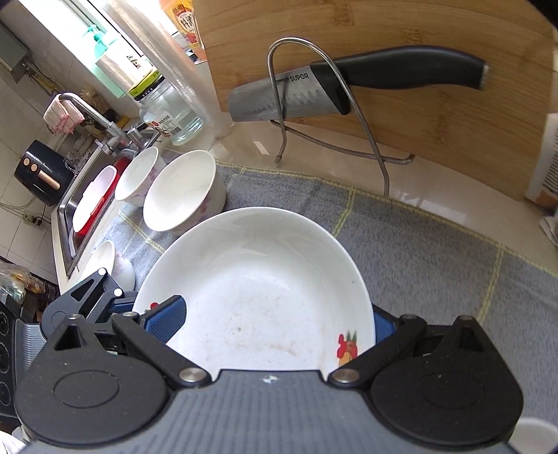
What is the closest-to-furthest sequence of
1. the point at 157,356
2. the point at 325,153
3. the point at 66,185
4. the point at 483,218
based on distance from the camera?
the point at 157,356 → the point at 483,218 → the point at 325,153 → the point at 66,185

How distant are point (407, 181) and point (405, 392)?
8.43 inches

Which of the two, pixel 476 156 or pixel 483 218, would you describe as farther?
pixel 483 218

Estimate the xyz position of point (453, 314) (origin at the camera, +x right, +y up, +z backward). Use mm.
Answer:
(134, -55, -150)

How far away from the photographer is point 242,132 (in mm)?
372

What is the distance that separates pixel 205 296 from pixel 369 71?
0.187 m

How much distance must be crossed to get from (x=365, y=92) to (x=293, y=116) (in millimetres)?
89

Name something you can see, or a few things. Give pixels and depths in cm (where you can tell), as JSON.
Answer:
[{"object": "glass jar", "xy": [167, 115]}, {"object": "plate", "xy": [258, 279], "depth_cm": 16.3}, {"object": "sink", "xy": [72, 206], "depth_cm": 84.7}]

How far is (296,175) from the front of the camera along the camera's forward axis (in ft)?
0.911

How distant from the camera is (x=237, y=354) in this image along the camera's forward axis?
5.81 inches

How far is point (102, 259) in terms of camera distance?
1.083ft

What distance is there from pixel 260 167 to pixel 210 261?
0.173 meters

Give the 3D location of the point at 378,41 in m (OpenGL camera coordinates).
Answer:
(0.073, 0.133, -0.127)

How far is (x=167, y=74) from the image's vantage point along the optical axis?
0.292 meters

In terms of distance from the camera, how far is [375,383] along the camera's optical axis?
0.052m

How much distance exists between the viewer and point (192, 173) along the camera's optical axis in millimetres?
309

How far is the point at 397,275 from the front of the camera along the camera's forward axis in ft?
0.608

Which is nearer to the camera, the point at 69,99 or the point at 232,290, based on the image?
the point at 232,290
